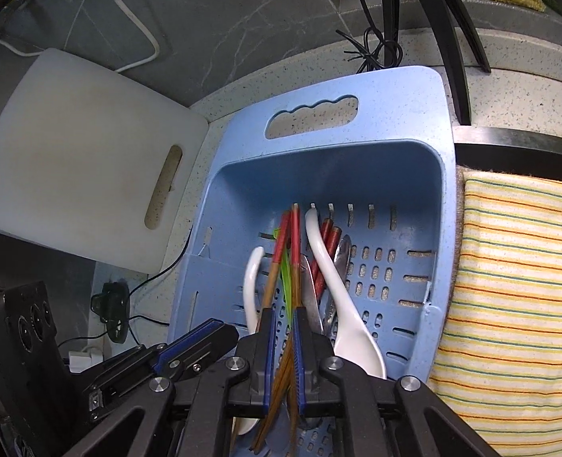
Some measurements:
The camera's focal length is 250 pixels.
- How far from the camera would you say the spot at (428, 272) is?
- Around 5.6 inches.
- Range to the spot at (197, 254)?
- About 7.5 inches.
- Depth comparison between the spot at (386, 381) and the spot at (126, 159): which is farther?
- The more distant is the spot at (126, 159).
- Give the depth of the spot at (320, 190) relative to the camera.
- Close to 7.4 inches.
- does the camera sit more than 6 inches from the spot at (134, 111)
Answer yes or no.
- Yes.
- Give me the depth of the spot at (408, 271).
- 6.1 inches, roughly.
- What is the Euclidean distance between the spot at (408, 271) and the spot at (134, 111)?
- Approximately 16.1 inches.
